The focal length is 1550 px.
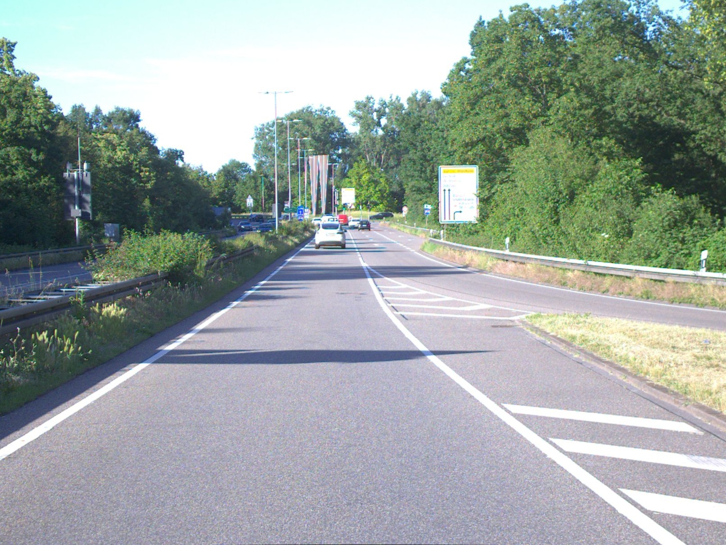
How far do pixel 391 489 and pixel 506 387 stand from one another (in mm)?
6701

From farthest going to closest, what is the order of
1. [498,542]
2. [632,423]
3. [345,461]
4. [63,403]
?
[63,403] > [632,423] > [345,461] > [498,542]

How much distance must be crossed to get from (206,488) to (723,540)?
3191mm

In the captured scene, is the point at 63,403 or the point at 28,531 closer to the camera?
the point at 28,531

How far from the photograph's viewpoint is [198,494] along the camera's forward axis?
9.35 metres

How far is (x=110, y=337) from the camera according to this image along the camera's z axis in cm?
2149

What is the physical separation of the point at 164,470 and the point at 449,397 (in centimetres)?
539

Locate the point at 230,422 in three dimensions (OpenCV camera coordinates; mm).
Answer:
(-1108, 1248, 13030)

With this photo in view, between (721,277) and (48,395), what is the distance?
2581 cm

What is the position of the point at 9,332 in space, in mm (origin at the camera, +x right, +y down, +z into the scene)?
(-4064, 685, 17864)

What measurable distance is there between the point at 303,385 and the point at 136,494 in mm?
7003

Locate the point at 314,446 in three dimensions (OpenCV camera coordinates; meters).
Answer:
(-0.36, 1.29, 11.60)

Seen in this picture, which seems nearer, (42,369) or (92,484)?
(92,484)

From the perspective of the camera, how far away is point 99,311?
21.9m

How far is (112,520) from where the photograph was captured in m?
8.52

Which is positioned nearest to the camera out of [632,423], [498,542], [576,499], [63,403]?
[498,542]

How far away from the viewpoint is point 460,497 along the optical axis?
31.0ft

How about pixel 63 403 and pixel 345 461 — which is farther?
pixel 63 403

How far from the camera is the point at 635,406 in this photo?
47.7ft

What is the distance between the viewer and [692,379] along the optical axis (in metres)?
16.1

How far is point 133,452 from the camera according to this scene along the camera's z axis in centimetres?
1120

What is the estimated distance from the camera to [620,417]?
13.7m

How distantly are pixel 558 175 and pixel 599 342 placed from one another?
43.4 metres
